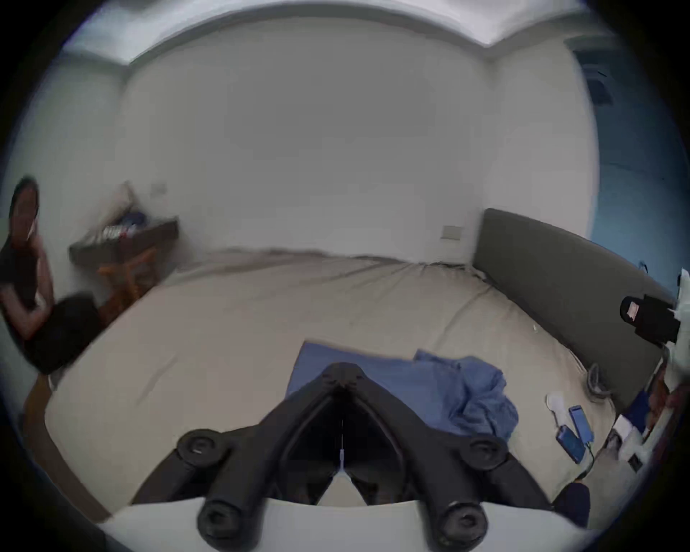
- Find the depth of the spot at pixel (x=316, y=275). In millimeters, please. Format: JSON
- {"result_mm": 1020}
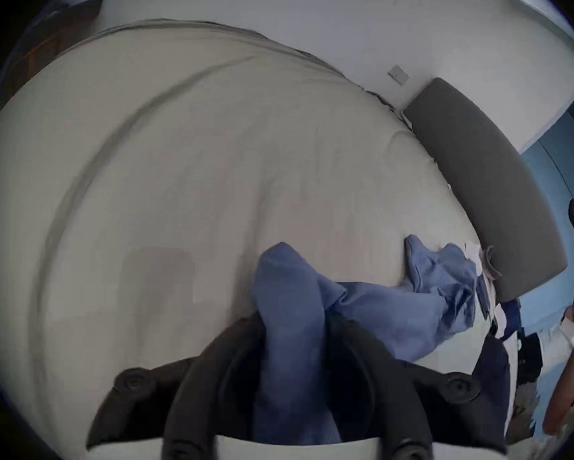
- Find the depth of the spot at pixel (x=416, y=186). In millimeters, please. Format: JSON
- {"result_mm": 384}
